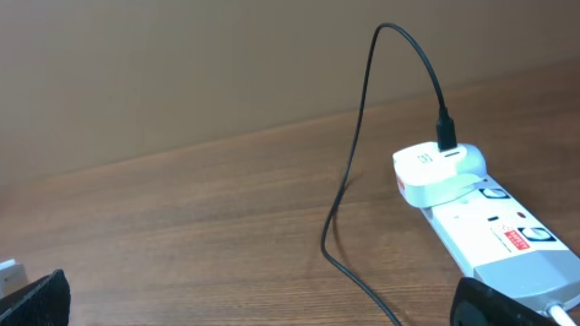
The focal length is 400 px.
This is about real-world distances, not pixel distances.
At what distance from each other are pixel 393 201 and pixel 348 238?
0.06 meters

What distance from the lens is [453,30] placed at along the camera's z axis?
54.5 centimetres

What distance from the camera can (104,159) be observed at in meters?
0.74

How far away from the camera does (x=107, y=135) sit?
2.329 ft

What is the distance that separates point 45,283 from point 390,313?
10.17 inches

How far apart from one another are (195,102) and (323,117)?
8.30 inches

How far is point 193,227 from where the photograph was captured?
0.47m

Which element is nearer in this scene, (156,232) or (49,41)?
(156,232)

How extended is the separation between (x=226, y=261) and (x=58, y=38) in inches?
19.42

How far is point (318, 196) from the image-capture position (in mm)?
444

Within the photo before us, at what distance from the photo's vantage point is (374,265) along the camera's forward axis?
0.34 meters

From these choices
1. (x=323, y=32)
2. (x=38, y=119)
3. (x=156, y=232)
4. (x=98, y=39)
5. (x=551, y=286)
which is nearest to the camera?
(x=551, y=286)

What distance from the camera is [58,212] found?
62.0cm

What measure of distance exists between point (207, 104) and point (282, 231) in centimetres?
31.7

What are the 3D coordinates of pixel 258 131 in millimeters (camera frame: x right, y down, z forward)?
(-53, -52, 654)

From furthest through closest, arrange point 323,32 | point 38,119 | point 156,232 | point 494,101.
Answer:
1. point 38,119
2. point 323,32
3. point 494,101
4. point 156,232

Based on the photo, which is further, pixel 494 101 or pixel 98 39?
pixel 98 39

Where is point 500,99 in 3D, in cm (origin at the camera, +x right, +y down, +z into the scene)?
(26.2, -7.9, 51.0)

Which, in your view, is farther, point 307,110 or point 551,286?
point 307,110

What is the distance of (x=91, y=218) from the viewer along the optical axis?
1.857 feet

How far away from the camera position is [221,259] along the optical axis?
40.0 centimetres

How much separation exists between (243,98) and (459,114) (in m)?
0.32

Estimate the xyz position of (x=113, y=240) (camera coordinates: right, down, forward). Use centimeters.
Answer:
(-22.5, 9.9, 49.3)
